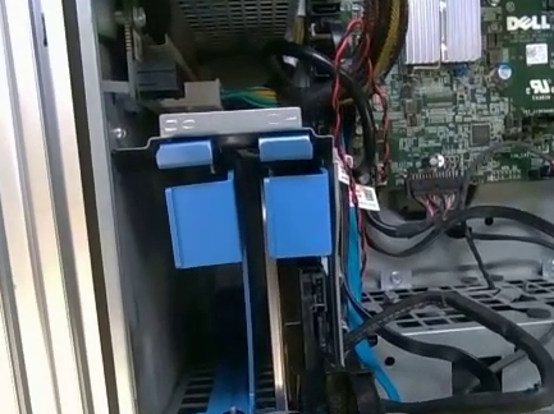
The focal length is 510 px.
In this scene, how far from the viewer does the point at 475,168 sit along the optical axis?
0.29 m

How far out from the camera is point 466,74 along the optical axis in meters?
0.30

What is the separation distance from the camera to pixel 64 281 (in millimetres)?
317

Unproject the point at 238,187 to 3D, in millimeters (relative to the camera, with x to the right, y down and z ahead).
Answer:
(-13, -6, 170)

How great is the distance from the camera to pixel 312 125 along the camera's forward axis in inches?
9.55

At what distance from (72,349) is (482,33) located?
31.5 cm

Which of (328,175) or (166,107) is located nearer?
(328,175)

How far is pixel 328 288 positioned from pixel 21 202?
22.8 cm

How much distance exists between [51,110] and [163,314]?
171 mm

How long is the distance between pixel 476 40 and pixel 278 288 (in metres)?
0.21

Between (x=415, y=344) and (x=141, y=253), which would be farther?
(x=415, y=344)

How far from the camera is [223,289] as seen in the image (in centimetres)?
30.6

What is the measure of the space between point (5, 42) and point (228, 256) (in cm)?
23.7

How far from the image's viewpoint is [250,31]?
0.819 feet

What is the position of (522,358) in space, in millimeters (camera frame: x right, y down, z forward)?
(113, 70, 224)

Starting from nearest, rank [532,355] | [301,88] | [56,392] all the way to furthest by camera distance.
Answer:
[532,355] < [301,88] < [56,392]

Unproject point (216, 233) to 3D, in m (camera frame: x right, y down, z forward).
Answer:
(-0.019, 0.008, 0.162)

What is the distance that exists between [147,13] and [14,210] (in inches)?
7.36

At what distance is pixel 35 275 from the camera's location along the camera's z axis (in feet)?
1.04

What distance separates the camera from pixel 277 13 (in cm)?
22.5

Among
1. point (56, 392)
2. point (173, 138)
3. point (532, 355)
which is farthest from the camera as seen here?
point (56, 392)

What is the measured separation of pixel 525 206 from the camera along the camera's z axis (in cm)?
31.5

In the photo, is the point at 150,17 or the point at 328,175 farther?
the point at 150,17
